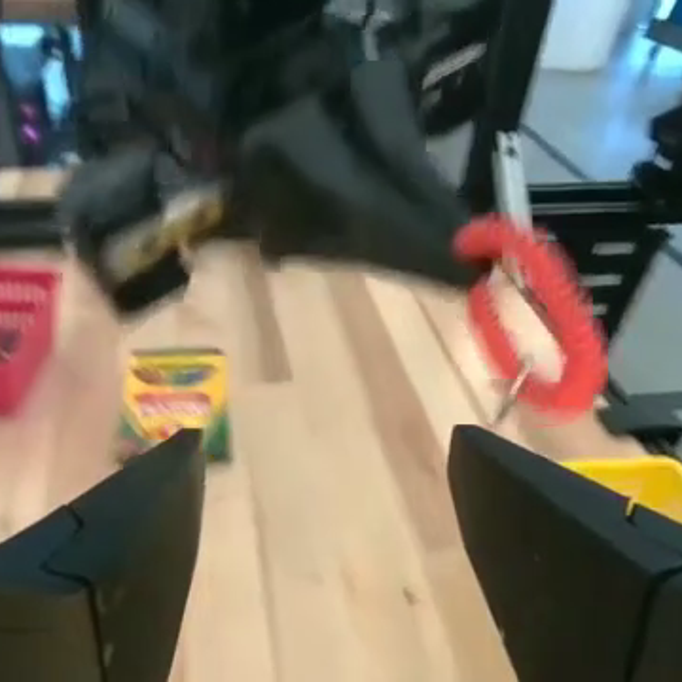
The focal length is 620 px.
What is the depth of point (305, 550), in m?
0.353
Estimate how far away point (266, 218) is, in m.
0.214
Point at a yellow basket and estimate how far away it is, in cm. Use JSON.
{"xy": [656, 482], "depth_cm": 34.1}
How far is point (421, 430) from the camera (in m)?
0.430
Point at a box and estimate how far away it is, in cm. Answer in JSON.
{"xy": [175, 381], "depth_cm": 44.6}
